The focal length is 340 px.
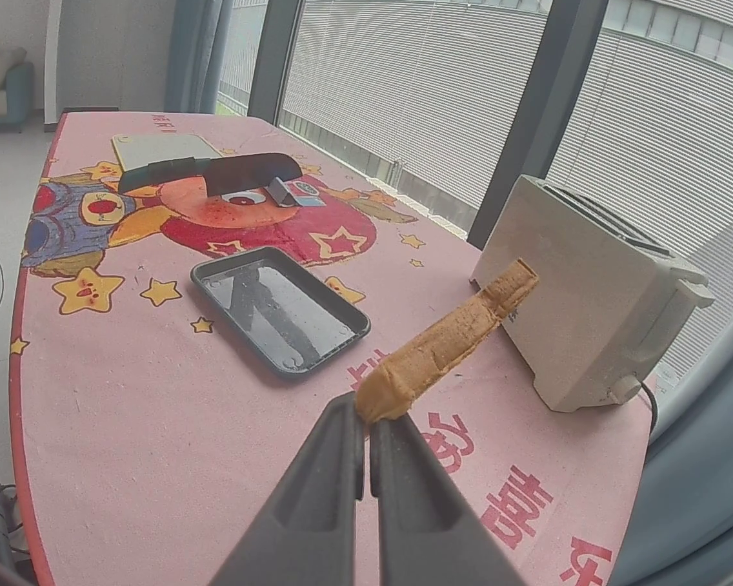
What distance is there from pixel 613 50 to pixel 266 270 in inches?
33.05

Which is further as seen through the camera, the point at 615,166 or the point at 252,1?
the point at 252,1

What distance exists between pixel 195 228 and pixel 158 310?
15.1 cm

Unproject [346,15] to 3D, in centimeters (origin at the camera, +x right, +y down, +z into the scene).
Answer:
(-9.0, -114.3, 109.3)

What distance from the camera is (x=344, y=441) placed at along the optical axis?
76mm

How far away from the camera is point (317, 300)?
0.334 m

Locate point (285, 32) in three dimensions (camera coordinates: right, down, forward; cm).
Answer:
(-43.0, -131.9, 136.9)

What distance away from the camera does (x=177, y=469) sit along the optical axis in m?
0.176

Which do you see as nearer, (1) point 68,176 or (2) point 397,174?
(1) point 68,176

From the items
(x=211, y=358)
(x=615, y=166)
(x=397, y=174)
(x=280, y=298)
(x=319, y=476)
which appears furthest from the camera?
(x=397, y=174)

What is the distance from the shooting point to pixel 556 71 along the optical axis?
572 mm

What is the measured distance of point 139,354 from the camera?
0.226 meters

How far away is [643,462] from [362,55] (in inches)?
54.93

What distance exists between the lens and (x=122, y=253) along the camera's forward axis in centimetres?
30.4

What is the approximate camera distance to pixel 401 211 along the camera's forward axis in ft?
1.965

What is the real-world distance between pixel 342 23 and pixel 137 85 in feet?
9.832

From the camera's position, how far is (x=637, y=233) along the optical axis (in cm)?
27.8

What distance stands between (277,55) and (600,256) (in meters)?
1.807

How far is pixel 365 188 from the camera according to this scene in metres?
0.652

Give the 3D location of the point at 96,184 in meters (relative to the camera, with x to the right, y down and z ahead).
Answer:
(-0.397, -0.142, 0.391)

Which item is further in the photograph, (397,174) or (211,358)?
(397,174)

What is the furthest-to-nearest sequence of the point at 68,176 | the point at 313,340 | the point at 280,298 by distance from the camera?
the point at 68,176, the point at 280,298, the point at 313,340

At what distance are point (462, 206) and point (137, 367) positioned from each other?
2.984ft
